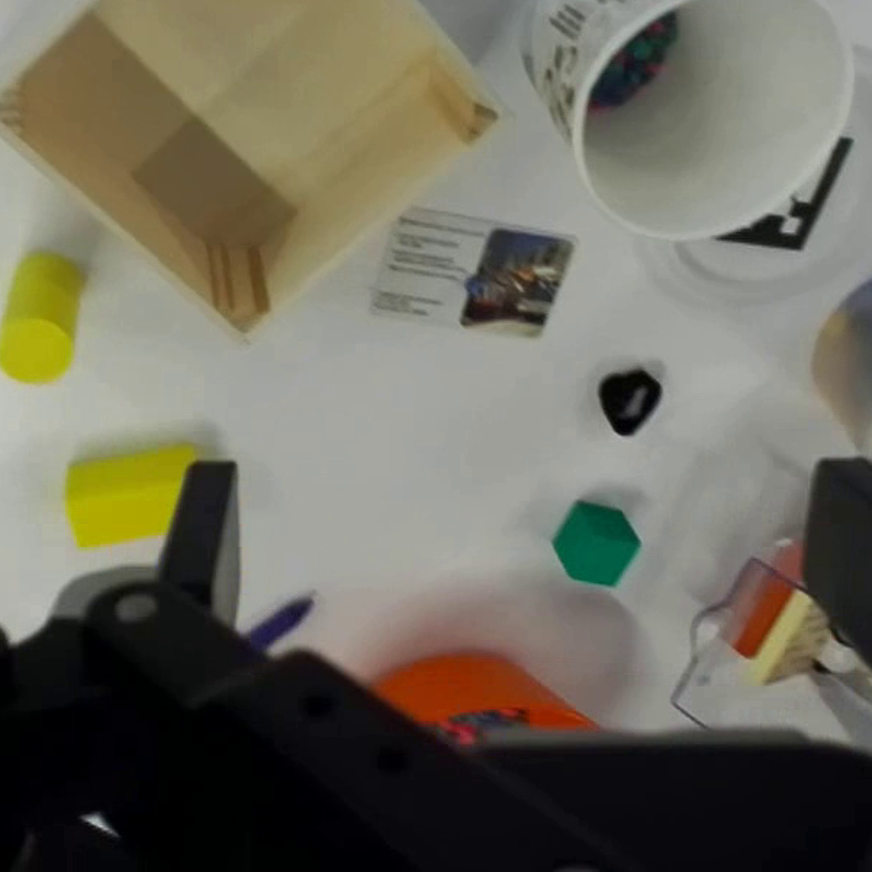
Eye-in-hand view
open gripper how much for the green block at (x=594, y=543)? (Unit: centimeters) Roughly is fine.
4 centimeters
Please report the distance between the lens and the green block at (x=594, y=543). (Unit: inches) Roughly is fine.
21 inches
